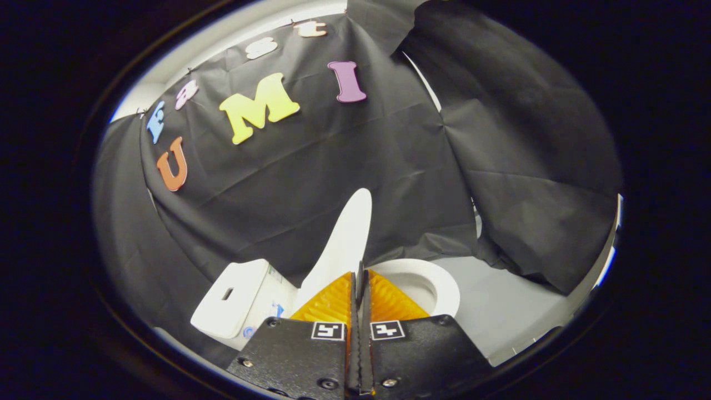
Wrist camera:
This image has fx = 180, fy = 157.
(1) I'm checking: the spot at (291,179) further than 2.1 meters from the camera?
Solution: no
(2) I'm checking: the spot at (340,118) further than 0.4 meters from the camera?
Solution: yes
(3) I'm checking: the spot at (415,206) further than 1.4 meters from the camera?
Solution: no
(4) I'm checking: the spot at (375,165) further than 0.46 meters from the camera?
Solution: yes
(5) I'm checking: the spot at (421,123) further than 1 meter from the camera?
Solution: no
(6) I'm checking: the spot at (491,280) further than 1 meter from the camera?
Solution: no
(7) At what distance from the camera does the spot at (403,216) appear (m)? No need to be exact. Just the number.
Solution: 1.04
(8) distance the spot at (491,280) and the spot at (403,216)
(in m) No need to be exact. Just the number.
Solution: 0.67
